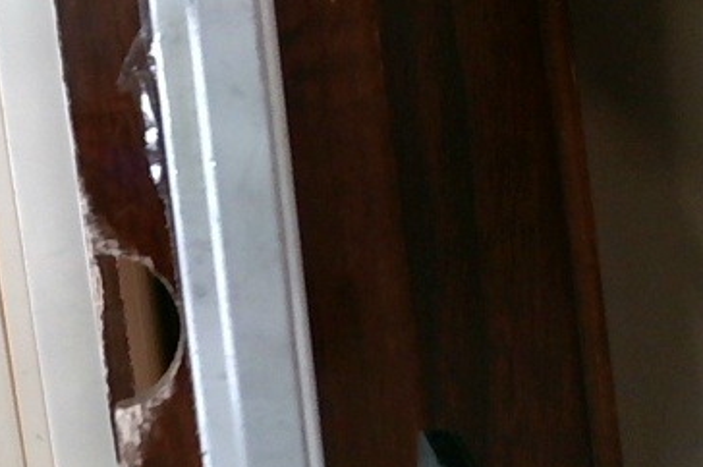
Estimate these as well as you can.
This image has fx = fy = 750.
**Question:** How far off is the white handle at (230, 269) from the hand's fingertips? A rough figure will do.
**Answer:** 3 centimetres

